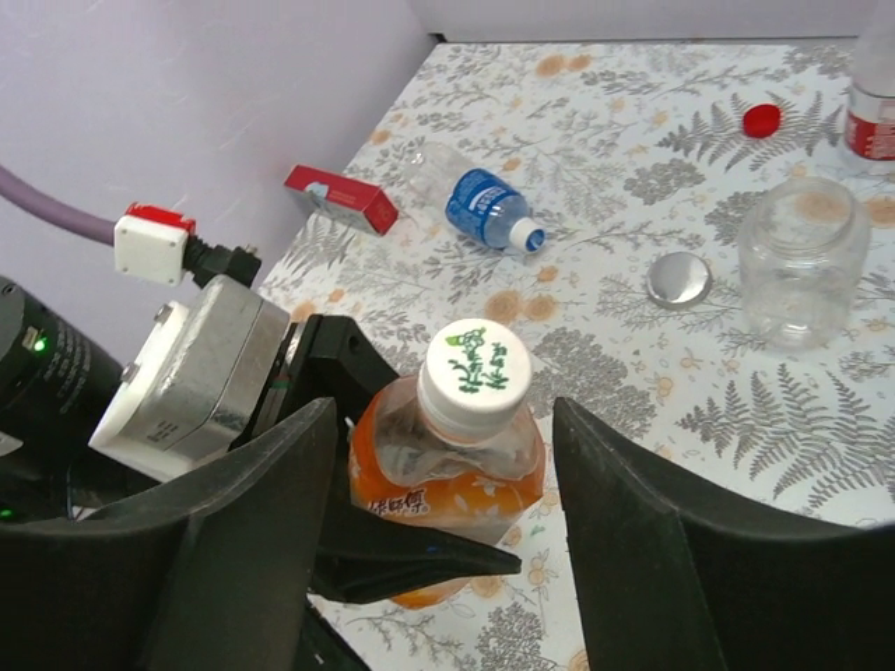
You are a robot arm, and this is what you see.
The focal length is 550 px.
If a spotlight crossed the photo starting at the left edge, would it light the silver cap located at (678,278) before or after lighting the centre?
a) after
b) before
a)
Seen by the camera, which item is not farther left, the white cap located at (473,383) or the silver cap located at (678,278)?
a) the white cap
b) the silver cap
b)
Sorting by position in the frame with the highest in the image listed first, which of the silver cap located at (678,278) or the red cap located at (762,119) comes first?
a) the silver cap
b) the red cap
b)
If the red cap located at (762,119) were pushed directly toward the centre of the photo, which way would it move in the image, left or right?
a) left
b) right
a)
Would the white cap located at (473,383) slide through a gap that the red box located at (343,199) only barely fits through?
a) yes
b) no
a)
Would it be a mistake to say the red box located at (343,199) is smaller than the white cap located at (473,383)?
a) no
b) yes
b)
